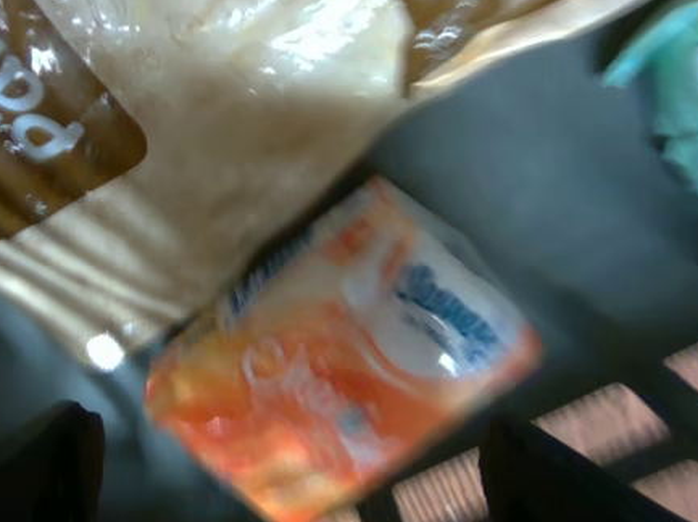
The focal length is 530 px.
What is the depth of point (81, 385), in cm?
13.9
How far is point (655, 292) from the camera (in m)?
0.13
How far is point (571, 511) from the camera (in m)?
0.07
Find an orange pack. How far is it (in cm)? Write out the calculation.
Position in the image: (365, 340)
Endpoints: (261, 267), (407, 458)
Apparent size = √((407 − 261)² + (458 − 267)²) = 240 px
True size ≈ 5.2 cm
Depth = focal length × true size ÷ apparent size = 530 × 5.2 ÷ 240 = 11.5 cm
